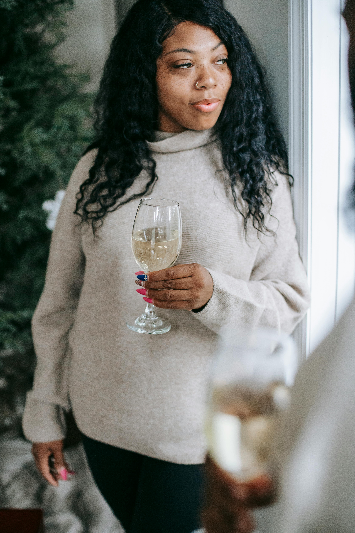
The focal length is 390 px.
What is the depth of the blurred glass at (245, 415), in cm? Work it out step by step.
Endpoints: (267, 328), (237, 481)
Real size ≈ 13.4 cm
Size in the image = sqrt((267 - 237)^2 + (481 - 328)^2) = 156 px
Distance = focal length * real size / size in the image = 390 * 13.4 / 156 = 33.5 cm
